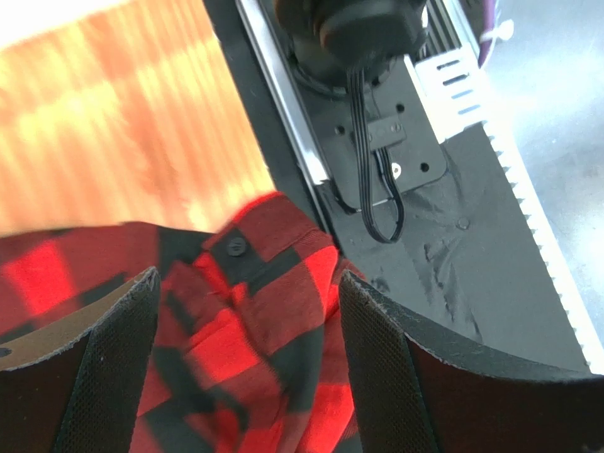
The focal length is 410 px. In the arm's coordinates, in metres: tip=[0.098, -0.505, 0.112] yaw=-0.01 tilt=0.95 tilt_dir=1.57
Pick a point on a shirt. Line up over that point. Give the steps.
Shirt: at (246, 392)
Spot straight below the gripper: (252, 275)
Offset right in the image ≈ -0.002 m
Offset up in the image ≈ -0.060 m
Image right, in the arm's axes = (cos(yaw), sin(yaw)) = (cos(-0.01), sin(-0.01)) = (1.000, -0.010)
Image up, in the arm's axes = (-sin(yaw), cos(yaw)) = (0.010, 1.000)
Move = offset right * image right + offset up * image up = -0.002 * (1.000, -0.010) + (-0.060) * (0.010, 1.000) = (-0.003, -0.060) m
Goal = tip + move = (0.098, -0.505) + (-0.003, -0.060) = (0.095, -0.565) m
Distance to move = sqrt((-0.003)^2 + (-0.060)^2) = 0.060 m
Lined up before the move (within 0.02 m)? 0.060 >= 0.02, so no
